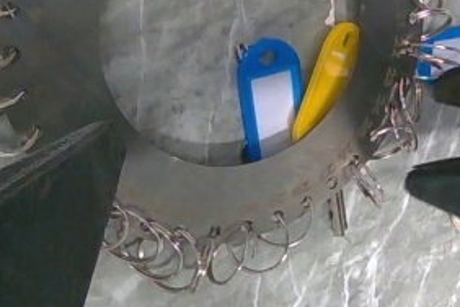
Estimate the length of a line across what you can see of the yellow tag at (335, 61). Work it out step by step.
Real size ≈ 4.0 cm
Endpoints: (311, 131), (349, 24)
Apparent size = √((349 - 311)² + (131 - 24)²) = 114 px
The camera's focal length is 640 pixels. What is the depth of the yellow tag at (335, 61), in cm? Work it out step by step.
Depth = focal length · real size / apparent size = 640 · 4.0 / 114 = 22.5 cm
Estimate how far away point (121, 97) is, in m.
0.192
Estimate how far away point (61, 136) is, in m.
0.182
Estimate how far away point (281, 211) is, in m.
0.225
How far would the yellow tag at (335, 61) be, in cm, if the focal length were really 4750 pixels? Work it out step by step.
Depth = focal length · real size / apparent size = 4750 · 4.0 / 114 = 166.7 cm
